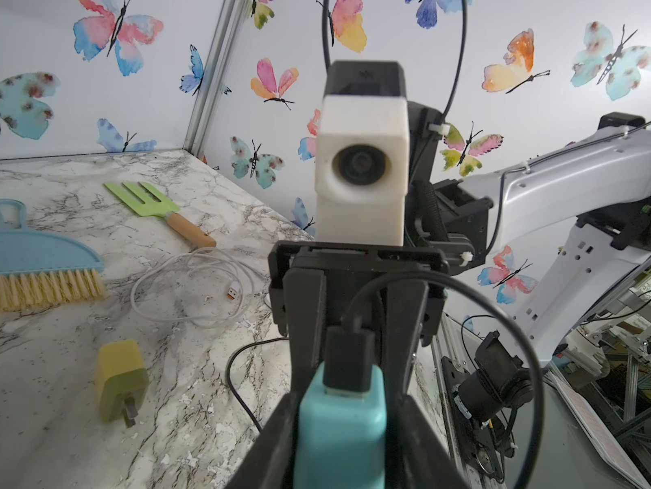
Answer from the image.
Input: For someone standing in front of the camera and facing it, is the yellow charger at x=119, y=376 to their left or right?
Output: Right
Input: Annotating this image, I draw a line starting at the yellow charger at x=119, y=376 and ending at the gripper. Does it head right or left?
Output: Right
